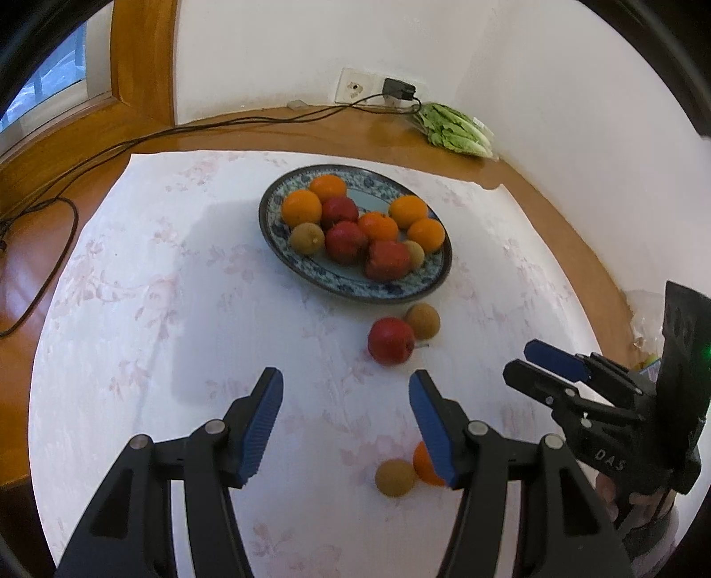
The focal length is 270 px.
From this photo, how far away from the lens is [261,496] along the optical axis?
120 millimetres

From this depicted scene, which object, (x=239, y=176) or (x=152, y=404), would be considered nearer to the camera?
(x=152, y=404)

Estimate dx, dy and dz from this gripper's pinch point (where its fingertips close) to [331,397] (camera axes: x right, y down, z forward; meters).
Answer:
(-0.008, 0.023, 0.032)

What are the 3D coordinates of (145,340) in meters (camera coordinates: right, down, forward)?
(-0.133, 0.025, 0.146)

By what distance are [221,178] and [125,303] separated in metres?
0.168

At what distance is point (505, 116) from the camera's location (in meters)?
0.526

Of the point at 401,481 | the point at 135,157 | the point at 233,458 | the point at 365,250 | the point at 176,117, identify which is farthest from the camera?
the point at 176,117

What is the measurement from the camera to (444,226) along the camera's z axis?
0.264 meters

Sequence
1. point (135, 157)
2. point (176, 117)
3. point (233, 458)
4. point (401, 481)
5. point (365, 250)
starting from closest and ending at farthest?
1. point (233, 458)
2. point (401, 481)
3. point (365, 250)
4. point (135, 157)
5. point (176, 117)

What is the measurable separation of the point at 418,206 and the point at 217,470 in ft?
0.813

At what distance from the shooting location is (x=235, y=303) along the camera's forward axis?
17.8 cm

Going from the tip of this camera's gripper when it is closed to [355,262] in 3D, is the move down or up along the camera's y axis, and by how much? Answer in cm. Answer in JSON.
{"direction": "up", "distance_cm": 6.7}

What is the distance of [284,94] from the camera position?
1.322ft

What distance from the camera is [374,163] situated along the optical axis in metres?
0.343

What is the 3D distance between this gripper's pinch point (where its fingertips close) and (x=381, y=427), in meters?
0.057

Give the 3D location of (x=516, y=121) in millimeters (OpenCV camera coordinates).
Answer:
(469, -499, 509)

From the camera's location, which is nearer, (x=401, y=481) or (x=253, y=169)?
(x=401, y=481)

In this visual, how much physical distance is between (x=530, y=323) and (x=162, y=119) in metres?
0.589

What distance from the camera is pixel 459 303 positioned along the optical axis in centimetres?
23.2

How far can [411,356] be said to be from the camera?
0.191 metres

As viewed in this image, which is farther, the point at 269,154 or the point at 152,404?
the point at 269,154

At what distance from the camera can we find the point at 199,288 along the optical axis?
0.176 meters

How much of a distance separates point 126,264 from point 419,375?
22.5 cm

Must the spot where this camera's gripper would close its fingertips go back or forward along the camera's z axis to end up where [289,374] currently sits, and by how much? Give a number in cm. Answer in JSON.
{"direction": "forward", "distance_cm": 3.3}

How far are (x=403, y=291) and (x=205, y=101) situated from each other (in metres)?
0.455

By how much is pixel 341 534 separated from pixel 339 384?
9.7cm

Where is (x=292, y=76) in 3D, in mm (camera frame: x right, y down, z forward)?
(-99, -431, 376)
